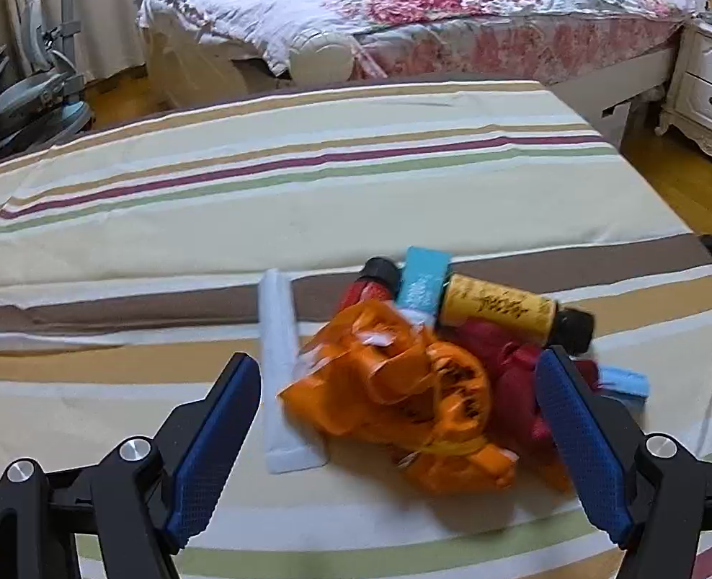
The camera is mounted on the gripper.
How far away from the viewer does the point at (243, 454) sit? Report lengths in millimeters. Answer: roughly 167 millimeters
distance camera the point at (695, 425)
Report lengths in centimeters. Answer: roughly 14.6 centimeters
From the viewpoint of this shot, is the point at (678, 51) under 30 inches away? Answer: no
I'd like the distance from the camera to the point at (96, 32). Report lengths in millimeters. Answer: roughly 2007 millimeters
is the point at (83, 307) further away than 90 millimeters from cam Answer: yes
